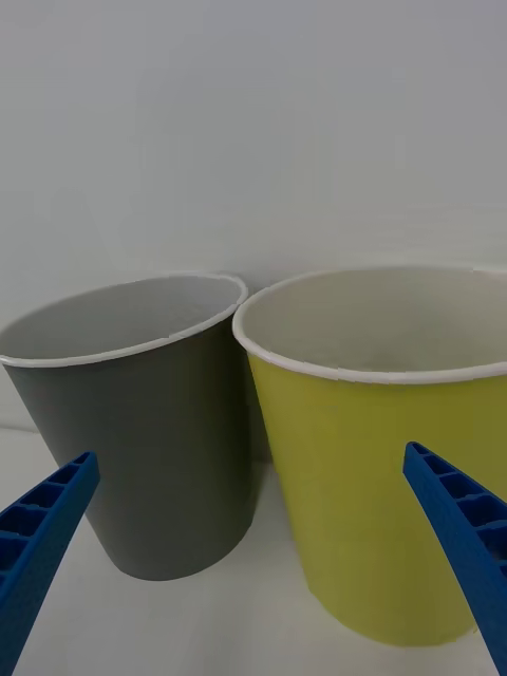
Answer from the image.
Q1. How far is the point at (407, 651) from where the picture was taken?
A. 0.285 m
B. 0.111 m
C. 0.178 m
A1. A

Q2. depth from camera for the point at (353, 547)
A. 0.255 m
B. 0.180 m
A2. A

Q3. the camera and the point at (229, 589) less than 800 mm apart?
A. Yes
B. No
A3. A

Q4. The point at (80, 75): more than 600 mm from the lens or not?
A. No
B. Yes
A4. A

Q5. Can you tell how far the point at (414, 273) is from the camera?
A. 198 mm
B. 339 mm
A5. B

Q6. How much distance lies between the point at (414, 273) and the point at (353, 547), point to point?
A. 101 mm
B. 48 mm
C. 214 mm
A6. C

